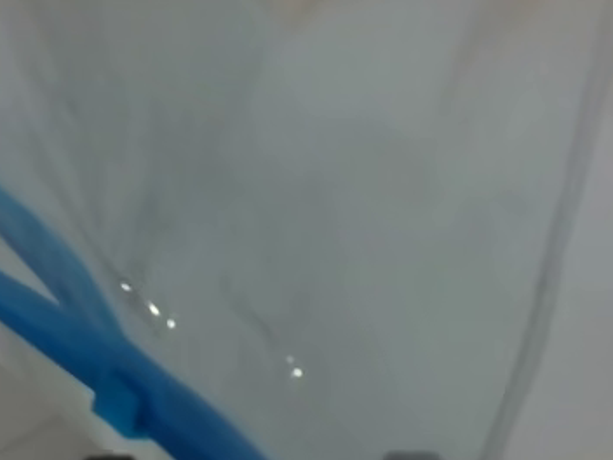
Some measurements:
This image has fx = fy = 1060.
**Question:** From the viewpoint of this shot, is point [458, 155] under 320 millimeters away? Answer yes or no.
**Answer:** Yes

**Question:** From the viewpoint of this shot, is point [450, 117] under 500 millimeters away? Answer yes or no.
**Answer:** Yes

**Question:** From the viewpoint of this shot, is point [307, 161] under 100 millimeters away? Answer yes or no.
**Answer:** No

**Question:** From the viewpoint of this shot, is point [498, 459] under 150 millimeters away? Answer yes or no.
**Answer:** No

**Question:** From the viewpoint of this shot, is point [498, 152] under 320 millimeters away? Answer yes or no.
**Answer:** Yes

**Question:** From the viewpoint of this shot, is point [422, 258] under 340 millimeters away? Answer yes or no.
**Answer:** Yes

